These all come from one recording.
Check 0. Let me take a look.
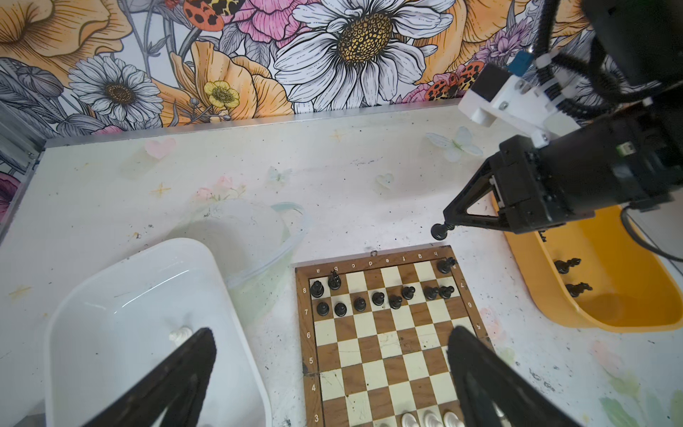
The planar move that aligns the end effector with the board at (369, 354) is 0.046 m right and 0.193 m down.
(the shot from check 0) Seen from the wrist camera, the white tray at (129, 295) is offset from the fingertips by 0.257 m left.
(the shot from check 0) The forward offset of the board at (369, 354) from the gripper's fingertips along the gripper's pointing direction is 0.122 m.
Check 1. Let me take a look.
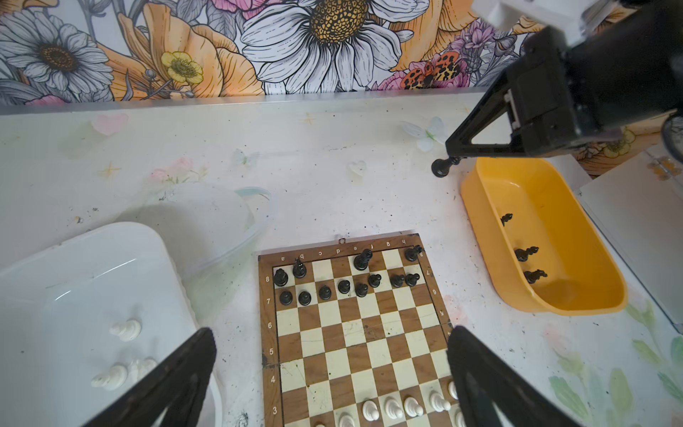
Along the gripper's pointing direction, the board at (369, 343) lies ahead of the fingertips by 0.127 m.
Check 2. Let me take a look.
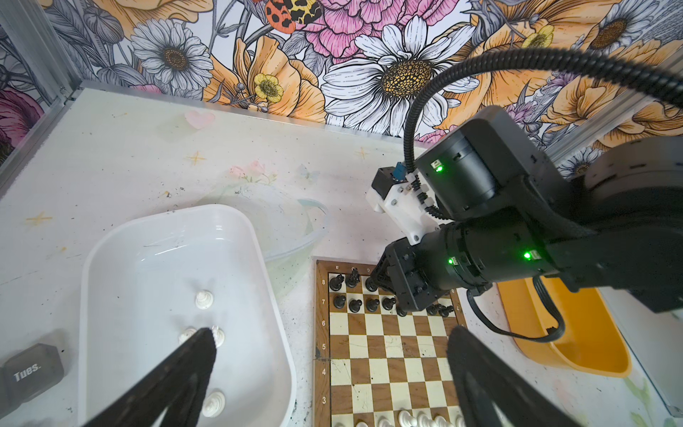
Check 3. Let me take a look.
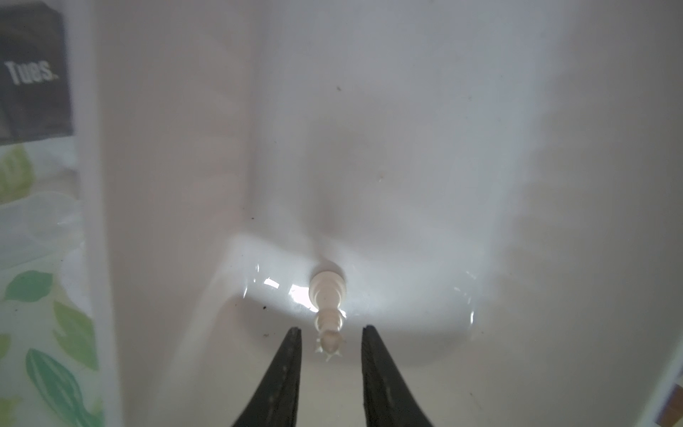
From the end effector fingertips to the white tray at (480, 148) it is 0.108 m.
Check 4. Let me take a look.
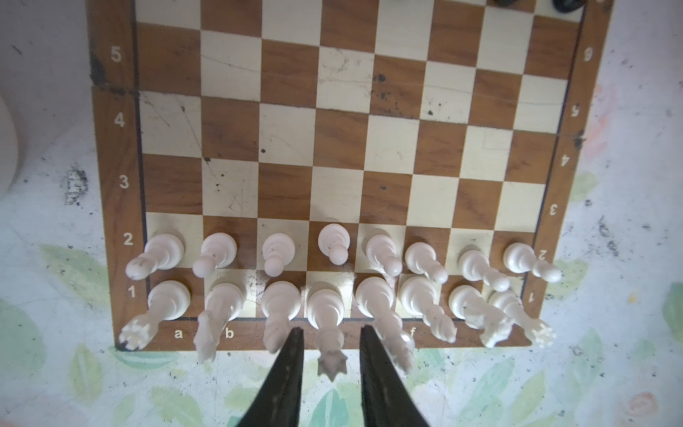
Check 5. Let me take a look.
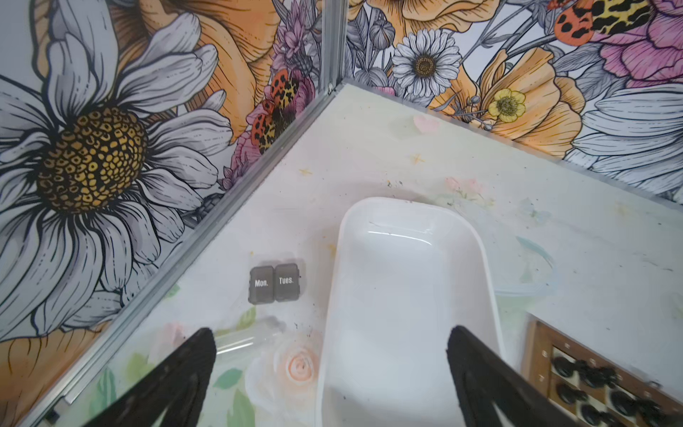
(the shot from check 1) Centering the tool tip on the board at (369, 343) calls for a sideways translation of 0.046 m right.
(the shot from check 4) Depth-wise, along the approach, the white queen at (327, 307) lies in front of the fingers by 0.022 m.
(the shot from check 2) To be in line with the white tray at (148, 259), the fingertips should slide 0.231 m left.
